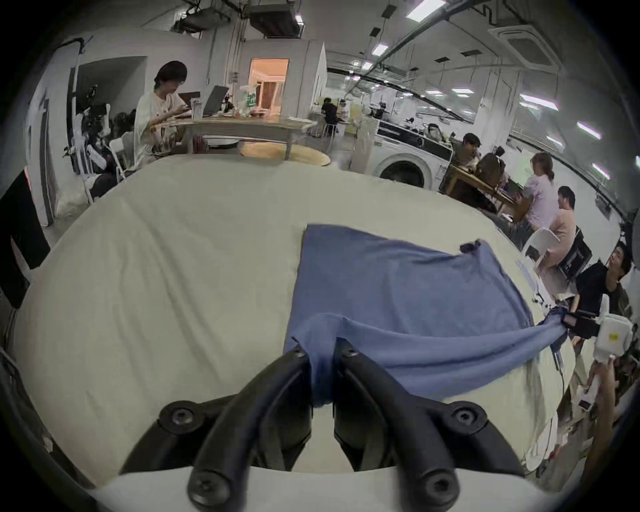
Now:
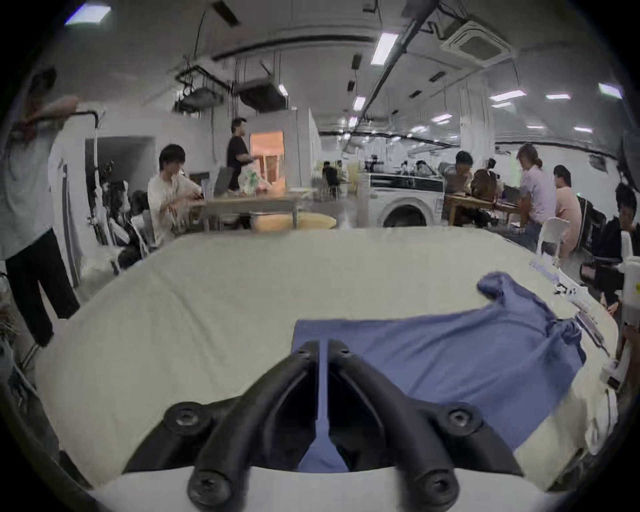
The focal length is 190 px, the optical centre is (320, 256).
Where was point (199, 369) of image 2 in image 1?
[176, 327]
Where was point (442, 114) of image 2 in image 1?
[464, 88]
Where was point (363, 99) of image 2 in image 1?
[385, 47]
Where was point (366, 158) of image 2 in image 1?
[372, 104]
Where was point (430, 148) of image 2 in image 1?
[441, 115]
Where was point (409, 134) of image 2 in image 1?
[423, 94]
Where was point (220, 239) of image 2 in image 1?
[203, 164]
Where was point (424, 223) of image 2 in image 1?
[422, 184]
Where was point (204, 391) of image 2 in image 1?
[185, 356]
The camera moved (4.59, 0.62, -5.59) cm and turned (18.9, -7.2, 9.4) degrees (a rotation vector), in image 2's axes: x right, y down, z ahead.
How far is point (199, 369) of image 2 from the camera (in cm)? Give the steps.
Match in image 1: (176, 327)
Lens distortion: too large to triangulate
Depth by eye ≈ 23.1 cm
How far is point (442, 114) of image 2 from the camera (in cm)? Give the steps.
Match in image 1: (464, 88)
Lens distortion: too large to triangulate
Depth by eye ≈ 479.5 cm
